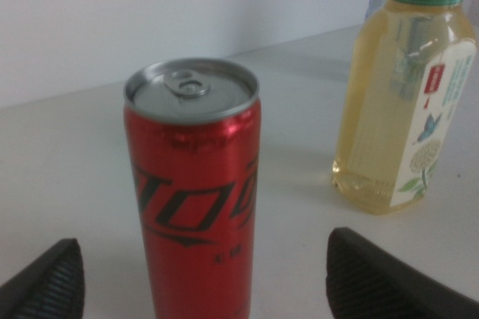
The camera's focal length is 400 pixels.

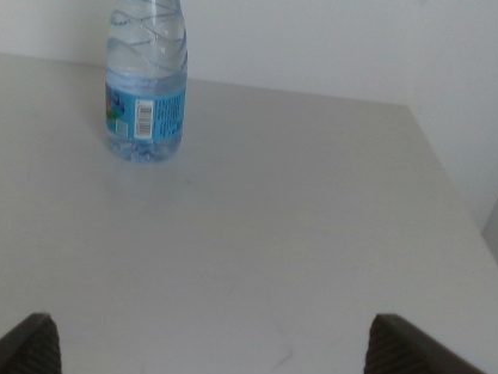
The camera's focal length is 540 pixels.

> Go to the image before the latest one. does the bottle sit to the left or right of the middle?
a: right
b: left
a
